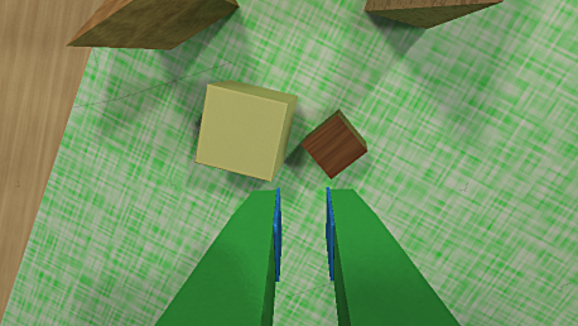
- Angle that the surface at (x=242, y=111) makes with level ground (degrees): 0
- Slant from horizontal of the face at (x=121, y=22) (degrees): 90
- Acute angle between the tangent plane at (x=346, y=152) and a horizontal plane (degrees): 0
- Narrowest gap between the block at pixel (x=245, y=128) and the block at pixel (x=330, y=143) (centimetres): 0.8
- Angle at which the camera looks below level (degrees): 73
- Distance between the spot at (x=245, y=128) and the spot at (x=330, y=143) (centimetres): 3.8
